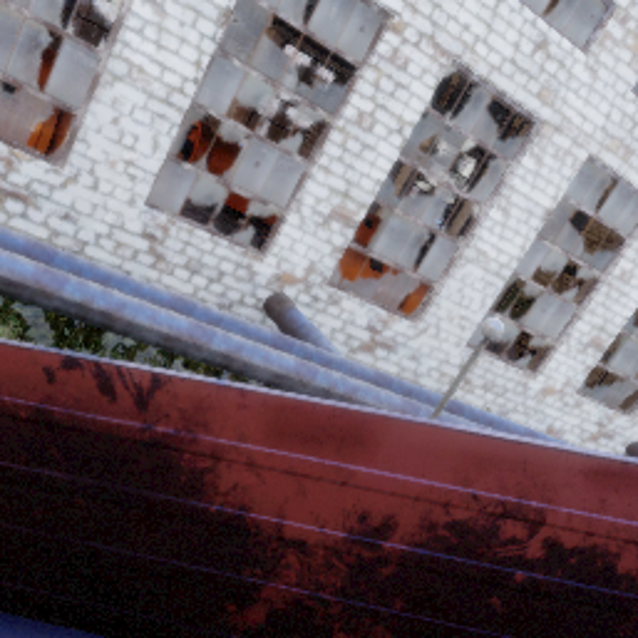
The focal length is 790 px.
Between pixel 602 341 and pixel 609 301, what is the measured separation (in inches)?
46.9

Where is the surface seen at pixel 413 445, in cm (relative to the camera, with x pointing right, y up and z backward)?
(38, -55, -331)

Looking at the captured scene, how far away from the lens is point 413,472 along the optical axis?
3332 mm

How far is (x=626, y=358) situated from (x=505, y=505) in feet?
99.1

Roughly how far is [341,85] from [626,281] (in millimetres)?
18380

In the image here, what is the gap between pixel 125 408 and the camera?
3427mm

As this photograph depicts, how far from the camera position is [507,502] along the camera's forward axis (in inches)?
130

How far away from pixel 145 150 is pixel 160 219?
4.42 feet

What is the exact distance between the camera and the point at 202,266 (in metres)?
16.3

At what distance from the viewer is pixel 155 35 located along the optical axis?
46.6ft

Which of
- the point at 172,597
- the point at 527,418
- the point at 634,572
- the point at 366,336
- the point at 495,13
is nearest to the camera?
the point at 634,572

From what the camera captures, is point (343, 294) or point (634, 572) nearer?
point (634, 572)

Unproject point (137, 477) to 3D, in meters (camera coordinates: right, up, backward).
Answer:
(-0.83, -0.73, -3.47)

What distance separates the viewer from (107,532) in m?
3.53

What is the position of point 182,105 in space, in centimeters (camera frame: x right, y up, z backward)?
(-254, 375, -1488)

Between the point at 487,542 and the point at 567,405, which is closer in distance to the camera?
the point at 487,542

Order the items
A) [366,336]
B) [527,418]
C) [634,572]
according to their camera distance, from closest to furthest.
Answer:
1. [634,572]
2. [366,336]
3. [527,418]

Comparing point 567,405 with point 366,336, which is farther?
point 567,405

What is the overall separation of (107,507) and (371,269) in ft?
60.9

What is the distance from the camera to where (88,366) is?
3.41 meters

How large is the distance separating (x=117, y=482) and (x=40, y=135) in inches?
583

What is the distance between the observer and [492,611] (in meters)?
3.39

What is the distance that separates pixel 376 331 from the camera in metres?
18.9
